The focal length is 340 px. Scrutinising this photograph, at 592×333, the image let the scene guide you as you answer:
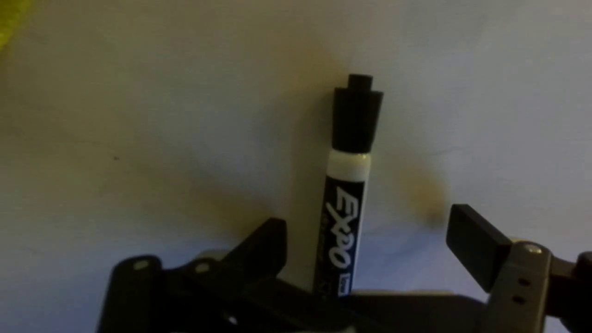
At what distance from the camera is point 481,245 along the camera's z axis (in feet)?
0.44

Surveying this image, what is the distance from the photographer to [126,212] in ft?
0.43

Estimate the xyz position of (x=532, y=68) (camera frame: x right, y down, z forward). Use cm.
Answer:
(10.4, -4.4, 15.1)

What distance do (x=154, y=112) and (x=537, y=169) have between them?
177 mm

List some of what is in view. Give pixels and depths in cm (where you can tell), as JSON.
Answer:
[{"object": "marker", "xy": [344, 217], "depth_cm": 12.9}, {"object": "towel", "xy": [10, 18]}]

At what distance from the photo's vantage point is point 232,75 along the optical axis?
0.12 metres

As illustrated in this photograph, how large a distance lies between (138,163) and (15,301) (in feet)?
0.24

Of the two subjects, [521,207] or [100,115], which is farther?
[521,207]

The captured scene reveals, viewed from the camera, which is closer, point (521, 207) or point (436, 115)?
point (436, 115)

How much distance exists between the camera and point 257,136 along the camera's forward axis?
13.4 cm

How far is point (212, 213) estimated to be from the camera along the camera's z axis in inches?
5.47

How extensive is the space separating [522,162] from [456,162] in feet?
0.12

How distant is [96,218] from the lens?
12.9 centimetres

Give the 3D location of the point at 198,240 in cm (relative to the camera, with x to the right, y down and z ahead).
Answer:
(-4.1, 3.0, 14.1)

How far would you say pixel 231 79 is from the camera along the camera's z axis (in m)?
0.12

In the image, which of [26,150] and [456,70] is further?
[456,70]

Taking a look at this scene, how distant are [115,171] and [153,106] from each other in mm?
29

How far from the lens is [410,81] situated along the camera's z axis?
0.14 m
